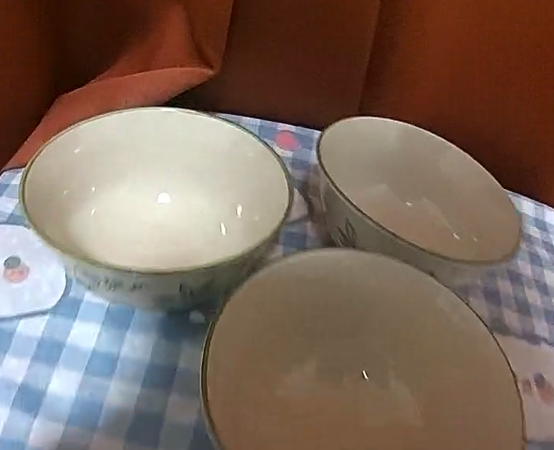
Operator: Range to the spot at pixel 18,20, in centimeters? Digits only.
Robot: 32.5
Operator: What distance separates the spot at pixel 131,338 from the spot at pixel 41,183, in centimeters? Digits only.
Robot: 9.1
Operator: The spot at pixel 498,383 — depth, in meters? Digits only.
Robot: 0.174
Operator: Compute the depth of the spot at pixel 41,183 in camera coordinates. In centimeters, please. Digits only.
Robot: 21.1
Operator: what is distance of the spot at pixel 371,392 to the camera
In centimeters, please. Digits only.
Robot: 19.6
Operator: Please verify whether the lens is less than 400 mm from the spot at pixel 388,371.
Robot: yes
